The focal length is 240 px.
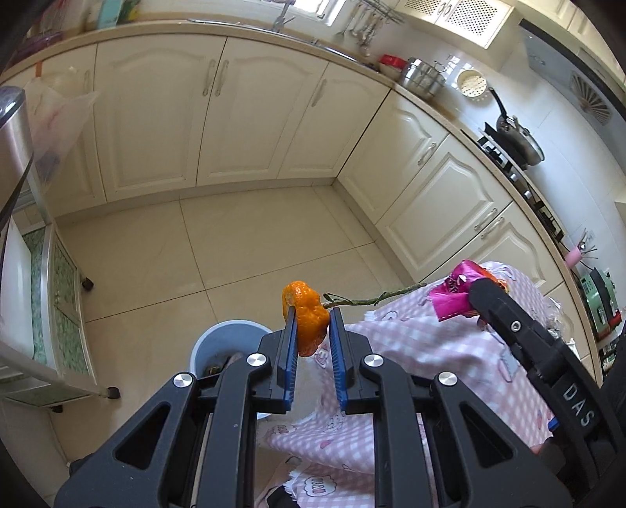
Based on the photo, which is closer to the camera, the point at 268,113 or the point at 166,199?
the point at 268,113

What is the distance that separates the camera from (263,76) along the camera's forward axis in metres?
0.688

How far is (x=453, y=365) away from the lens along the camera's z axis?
220 millimetres

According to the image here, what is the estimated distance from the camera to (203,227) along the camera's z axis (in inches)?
38.20

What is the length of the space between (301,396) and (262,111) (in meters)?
1.065

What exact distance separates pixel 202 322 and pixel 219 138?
69.9 cm

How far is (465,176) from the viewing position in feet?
2.818

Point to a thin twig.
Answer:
(372, 299)

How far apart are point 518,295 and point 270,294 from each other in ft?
2.673

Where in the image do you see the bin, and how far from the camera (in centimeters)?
(223, 344), 61.3 centimeters

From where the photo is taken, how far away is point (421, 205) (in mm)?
1074

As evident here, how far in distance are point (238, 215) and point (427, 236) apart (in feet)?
2.986

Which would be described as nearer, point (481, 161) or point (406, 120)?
point (481, 161)

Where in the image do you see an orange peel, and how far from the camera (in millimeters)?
(306,319), 114 millimeters

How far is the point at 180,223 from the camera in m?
0.930

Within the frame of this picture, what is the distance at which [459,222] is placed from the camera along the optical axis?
0.936m

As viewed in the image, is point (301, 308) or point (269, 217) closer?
point (301, 308)

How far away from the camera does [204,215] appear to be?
39.76 inches

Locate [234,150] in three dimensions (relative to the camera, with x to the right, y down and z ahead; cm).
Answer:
(-33.3, -44.3, 92.8)

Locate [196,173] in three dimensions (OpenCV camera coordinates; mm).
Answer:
(-500, -348, 918)
